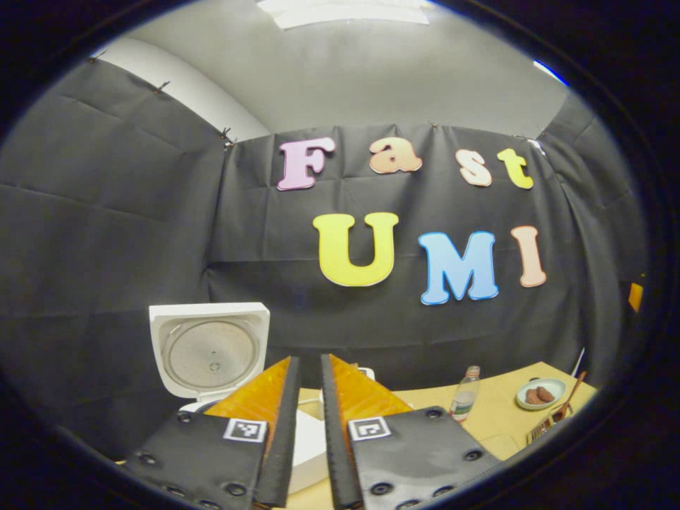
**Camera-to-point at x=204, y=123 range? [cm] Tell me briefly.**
93.8 centimeters.

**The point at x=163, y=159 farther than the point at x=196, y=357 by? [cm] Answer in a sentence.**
That's about 34.5 centimeters.

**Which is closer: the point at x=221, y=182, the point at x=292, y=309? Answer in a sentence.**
That's the point at x=292, y=309.

